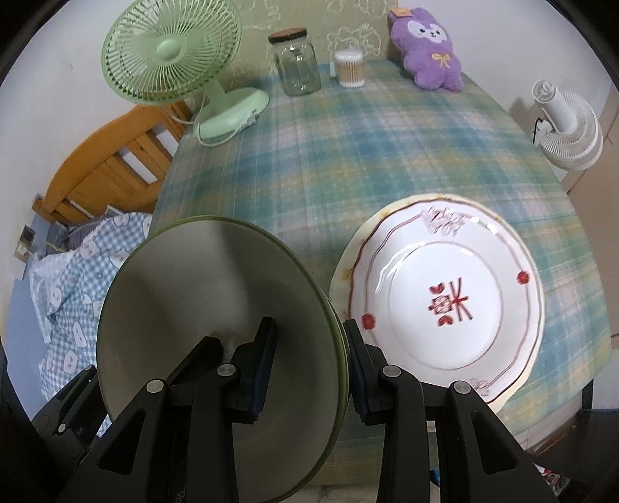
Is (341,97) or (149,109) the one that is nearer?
(341,97)

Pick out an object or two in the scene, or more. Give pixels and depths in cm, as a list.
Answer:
- plaid tabletop (387, 147): 28.9 cm

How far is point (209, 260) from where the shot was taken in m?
0.111

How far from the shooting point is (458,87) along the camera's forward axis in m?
0.315

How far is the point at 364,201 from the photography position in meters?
0.262

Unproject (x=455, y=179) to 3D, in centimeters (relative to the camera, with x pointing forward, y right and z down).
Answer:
(25.0, 18.9, -11.1)

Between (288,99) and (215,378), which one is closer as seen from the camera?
(215,378)

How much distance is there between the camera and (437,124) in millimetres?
294

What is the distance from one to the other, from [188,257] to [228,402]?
0.244ft

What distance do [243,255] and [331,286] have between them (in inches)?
4.25

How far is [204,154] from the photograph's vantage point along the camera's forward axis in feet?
1.198

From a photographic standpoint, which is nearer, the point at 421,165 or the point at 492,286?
the point at 492,286

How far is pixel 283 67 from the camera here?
1.049ft

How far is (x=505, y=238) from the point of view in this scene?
16.2 cm

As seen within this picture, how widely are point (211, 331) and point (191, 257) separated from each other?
46 millimetres

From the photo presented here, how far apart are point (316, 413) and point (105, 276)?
0.840m

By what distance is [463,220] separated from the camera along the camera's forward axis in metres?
0.181

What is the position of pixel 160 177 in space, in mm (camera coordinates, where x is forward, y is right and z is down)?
(650, -493, -293)
